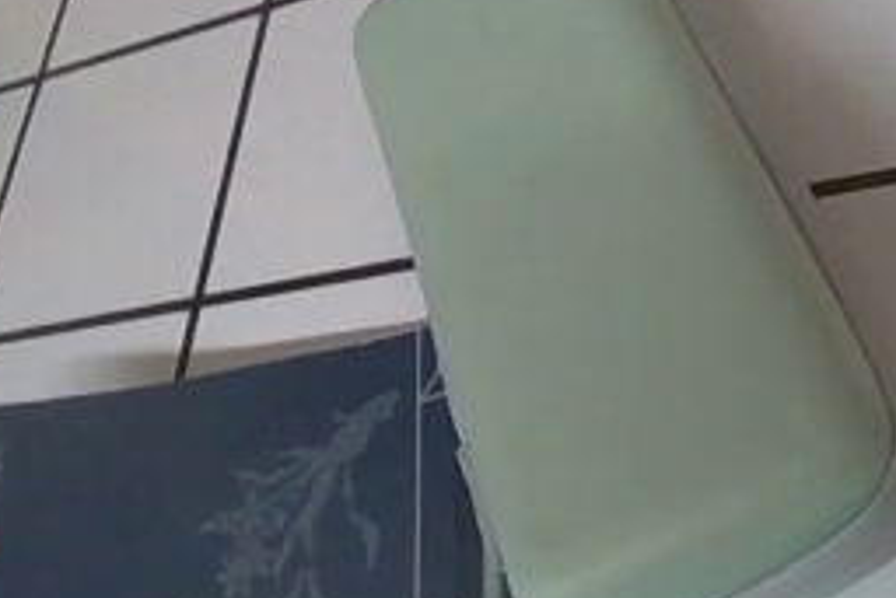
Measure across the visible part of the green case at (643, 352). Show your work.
Real span ≈ 7.5 cm
Edges: (450, 399), (845, 304)
Span in the image = √((845 - 450)² + (399 - 304)²) = 406 px
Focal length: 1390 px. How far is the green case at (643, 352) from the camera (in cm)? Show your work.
Depth = focal length · real span / span in the image = 1390 · 7.5 / 406 = 25.7 cm
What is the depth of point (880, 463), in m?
0.218
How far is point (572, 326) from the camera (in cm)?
25.0
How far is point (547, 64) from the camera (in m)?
0.282
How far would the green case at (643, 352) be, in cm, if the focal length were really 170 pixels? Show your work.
Depth = focal length · real span / span in the image = 170 · 7.5 / 406 = 3.1 cm
